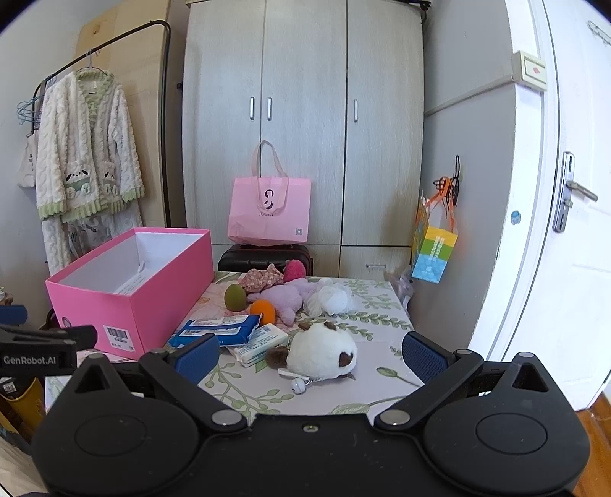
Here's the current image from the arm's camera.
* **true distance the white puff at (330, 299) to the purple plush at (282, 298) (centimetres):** 8.0
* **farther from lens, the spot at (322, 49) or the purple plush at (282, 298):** spot at (322, 49)
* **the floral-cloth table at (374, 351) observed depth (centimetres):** 39.8
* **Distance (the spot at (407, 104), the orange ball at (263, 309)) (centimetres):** 108.8
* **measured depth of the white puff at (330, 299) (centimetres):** 45.9
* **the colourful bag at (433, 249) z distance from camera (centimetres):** 83.8
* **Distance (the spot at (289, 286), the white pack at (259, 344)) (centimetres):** 15.0
